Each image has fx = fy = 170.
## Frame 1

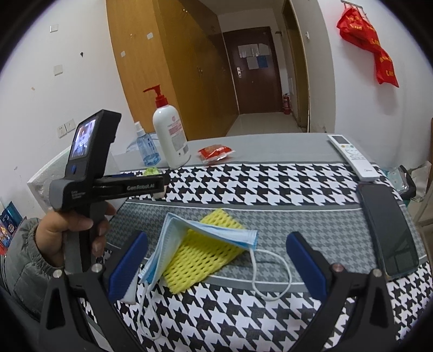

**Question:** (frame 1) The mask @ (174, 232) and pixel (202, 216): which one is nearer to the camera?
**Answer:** The mask @ (174, 232).

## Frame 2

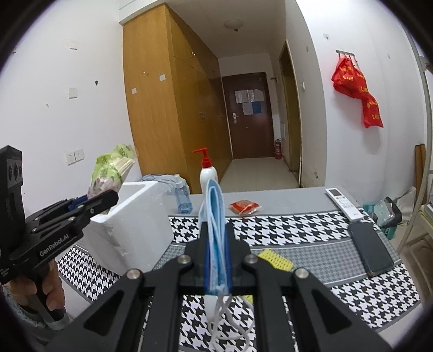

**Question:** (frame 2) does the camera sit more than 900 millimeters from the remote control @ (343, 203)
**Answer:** No.

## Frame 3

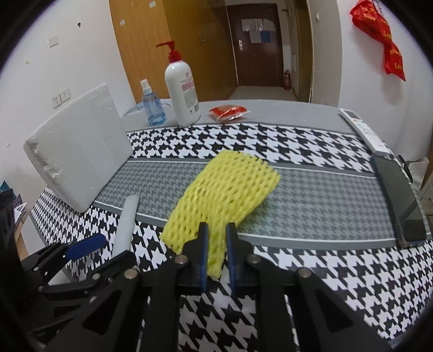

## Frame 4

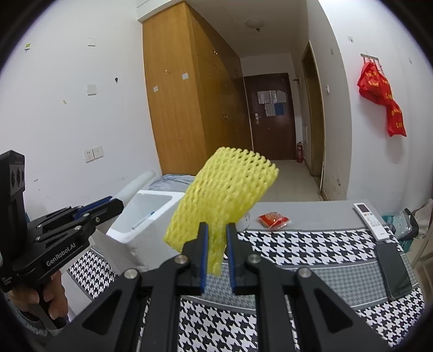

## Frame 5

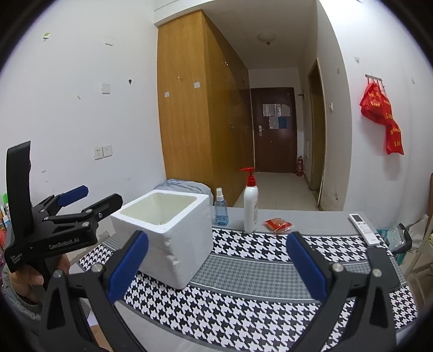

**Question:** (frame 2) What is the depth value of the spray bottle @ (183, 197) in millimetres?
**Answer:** 513 millimeters.

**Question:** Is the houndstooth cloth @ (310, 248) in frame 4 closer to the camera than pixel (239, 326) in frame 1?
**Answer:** No.

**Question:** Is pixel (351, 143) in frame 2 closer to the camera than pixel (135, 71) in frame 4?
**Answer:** Yes.

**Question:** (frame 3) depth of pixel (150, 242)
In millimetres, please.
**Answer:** 163 millimeters.

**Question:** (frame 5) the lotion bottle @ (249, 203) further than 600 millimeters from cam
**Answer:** No.

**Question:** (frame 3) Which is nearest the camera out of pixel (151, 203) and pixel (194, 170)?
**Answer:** Pixel (151, 203).

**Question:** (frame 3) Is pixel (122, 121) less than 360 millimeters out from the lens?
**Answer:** No.

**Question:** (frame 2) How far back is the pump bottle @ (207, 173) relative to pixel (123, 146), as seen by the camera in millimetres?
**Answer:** 249 millimeters.

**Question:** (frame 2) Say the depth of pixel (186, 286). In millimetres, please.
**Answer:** 61 millimeters.

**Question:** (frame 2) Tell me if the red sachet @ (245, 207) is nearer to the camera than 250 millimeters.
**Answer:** No.

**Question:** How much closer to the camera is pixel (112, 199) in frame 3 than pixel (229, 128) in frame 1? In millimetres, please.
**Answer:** 2608 millimeters.

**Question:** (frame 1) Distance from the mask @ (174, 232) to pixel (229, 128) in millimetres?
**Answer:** 2869 millimeters.

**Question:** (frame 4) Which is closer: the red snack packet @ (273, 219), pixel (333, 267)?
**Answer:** Pixel (333, 267).

